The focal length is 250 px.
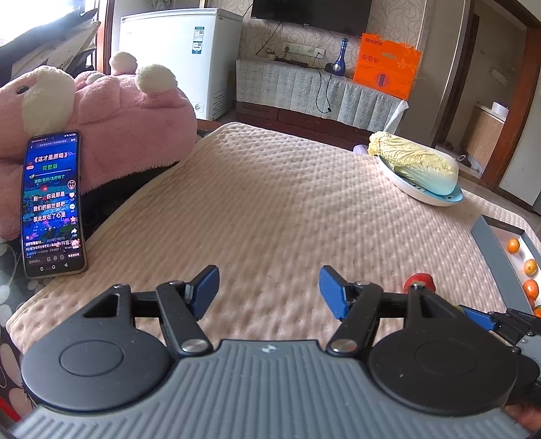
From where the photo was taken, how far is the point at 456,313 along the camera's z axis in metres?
0.06

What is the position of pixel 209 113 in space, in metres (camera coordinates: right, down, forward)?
(-0.420, -0.688, 1.640)

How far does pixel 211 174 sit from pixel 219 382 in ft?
1.11

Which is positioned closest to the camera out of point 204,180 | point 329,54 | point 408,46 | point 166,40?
point 204,180

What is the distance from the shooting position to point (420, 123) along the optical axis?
5.915ft

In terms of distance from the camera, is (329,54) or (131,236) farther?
(329,54)

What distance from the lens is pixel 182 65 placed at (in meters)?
1.42

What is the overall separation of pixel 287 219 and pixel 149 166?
0.18 m

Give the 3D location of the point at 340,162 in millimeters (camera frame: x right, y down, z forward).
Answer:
(136, -95, 466)

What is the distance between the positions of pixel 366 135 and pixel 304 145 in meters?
1.36

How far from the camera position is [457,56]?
1.34 m

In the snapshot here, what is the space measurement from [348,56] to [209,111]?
3.762 feet

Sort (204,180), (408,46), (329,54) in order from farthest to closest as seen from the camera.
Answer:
(329,54) → (408,46) → (204,180)

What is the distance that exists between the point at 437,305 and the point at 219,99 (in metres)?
1.91

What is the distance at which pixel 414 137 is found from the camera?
189.1cm

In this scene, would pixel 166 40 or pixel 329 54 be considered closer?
pixel 166 40

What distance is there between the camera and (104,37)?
131.4cm

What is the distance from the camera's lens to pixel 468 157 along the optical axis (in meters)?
2.55

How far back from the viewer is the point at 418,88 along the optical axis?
1.64m

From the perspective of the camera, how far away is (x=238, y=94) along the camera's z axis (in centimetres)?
171.1

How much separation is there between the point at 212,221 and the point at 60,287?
0.19m

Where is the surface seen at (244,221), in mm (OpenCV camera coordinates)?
(-29, 11, 292)

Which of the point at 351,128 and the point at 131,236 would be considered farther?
the point at 351,128
